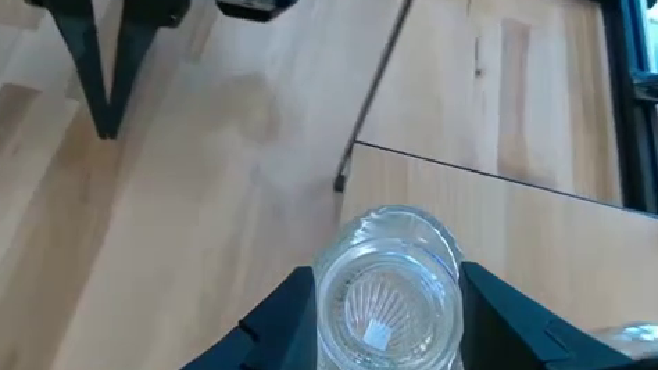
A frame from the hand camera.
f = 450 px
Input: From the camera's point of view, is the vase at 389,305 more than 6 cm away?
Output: Yes
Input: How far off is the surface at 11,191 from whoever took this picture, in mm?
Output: 246 mm
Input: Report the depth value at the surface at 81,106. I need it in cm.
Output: 27.5 cm
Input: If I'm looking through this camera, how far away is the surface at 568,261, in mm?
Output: 234 mm
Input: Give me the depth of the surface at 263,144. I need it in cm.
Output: 28.4 cm
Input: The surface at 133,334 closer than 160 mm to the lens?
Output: No
